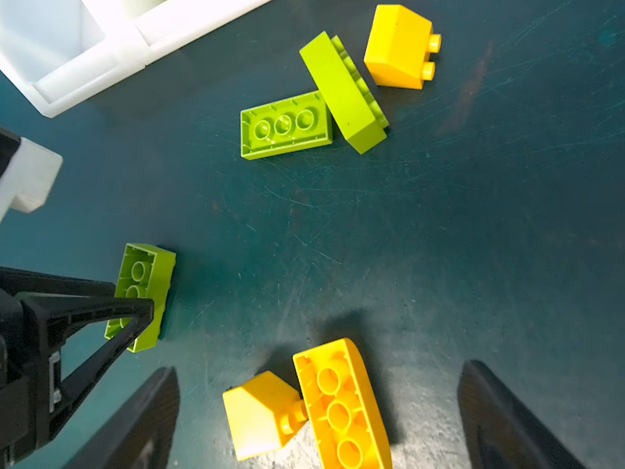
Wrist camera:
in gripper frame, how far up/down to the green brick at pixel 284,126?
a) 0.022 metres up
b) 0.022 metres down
a)

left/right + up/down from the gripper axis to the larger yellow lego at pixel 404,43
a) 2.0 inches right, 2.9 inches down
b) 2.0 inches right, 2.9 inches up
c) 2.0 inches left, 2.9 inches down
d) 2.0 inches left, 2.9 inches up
b)

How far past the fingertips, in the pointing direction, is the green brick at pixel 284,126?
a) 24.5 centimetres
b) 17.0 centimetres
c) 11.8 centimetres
b)

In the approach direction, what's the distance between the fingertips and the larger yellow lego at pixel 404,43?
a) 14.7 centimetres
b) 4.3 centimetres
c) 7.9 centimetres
a)

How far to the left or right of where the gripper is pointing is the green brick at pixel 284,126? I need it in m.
0.018 metres left

